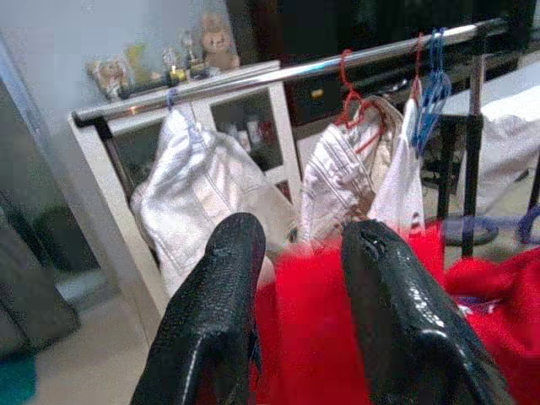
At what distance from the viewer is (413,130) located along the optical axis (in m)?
0.59

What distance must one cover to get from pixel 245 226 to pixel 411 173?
24.20 inches

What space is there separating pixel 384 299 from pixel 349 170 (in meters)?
0.56

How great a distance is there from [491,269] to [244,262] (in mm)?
272

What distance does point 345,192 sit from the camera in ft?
2.06

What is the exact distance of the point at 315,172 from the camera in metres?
0.60

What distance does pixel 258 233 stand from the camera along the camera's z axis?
0.09 meters

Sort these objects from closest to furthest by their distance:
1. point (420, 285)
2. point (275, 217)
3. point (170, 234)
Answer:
point (420, 285), point (170, 234), point (275, 217)

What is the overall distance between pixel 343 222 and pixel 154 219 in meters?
0.34

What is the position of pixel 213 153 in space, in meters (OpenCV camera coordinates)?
(-0.120, -0.105, 0.713)

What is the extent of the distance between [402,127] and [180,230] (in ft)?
1.33

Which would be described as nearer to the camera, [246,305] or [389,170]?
[246,305]

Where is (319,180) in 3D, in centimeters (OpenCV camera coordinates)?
(8.3, -4.0, 60.5)

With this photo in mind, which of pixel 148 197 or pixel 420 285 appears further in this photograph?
pixel 148 197

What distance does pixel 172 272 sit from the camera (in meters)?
0.55

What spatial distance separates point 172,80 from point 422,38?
869 millimetres

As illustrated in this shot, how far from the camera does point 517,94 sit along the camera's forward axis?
85.6 centimetres

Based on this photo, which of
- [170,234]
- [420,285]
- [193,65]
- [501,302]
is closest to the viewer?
[420,285]

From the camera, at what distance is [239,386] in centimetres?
6.4

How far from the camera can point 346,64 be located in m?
0.62

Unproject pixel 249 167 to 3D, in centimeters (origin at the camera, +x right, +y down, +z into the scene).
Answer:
(-5.5, -8.7, 82.8)

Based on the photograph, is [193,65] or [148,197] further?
[193,65]

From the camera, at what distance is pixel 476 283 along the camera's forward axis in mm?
276
